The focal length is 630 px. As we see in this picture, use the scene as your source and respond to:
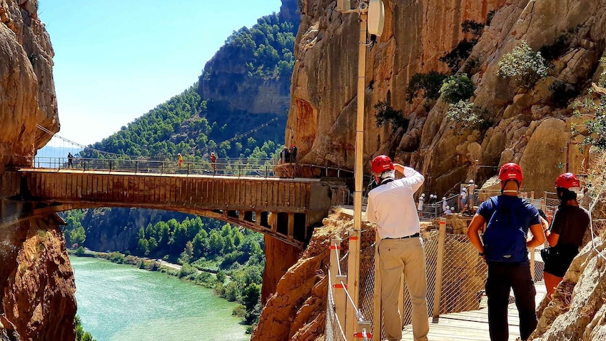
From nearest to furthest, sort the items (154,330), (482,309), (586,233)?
1. (586,233)
2. (482,309)
3. (154,330)

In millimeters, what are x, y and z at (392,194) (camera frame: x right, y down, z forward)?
(903, 242, 6394)

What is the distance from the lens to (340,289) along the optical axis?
5.34 m

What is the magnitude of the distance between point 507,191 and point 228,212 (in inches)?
870

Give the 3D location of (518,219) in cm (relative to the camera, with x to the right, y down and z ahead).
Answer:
(194, 44, 567)

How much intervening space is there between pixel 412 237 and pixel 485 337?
2018mm

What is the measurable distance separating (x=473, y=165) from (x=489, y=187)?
4941 millimetres

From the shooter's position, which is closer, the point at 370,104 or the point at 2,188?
the point at 2,188

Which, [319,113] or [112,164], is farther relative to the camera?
[319,113]

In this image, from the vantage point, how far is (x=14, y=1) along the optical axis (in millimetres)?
28590

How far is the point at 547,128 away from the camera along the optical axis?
20808 mm

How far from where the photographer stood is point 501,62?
2435 cm

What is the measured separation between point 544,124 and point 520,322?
1654cm

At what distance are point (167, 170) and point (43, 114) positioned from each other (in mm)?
6270

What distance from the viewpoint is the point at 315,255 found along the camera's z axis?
19.4 m

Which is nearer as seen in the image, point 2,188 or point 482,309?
point 482,309

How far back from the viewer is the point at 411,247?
6.50m

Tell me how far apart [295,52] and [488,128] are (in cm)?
1953

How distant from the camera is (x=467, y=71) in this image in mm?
28434

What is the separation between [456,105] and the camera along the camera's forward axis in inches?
1004

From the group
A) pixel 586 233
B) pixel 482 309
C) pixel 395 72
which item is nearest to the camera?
pixel 586 233

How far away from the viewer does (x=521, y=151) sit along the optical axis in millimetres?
21626

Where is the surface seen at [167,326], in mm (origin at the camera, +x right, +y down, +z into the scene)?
(-11380, 13095, 53315)
